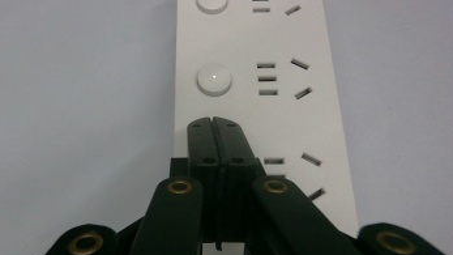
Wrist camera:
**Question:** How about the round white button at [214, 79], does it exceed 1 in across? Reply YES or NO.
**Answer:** NO

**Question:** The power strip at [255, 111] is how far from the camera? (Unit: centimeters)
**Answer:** Approx. 11.7 cm

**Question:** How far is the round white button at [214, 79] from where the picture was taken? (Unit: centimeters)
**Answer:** Approx. 12.1 cm

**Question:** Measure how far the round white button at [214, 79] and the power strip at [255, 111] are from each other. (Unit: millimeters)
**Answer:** Approx. 22 mm

